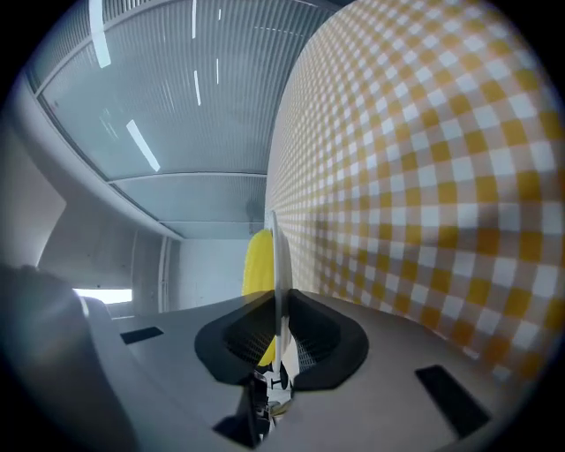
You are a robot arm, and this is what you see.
The real-world distance between pixel <362, 279> and pixel <317, 184> is approximately 116 millimetres.
The real-world distance between pixel <372, 246> and pixel <316, 184> is approximately 107 millimetres.
The real-world distance between pixel <352, 190> and pixel <342, 260> is approximately 60 millimetres.
By my estimate, pixel <372, 246> is 79 millimetres from the camera.
Seen from the camera, pixel <317, 184> lies at a depth of 159 millimetres.
The distance between the lens and pixel <316, 184> is 162 millimetres.
The camera depth at pixel <342, 260> is 109 millimetres.
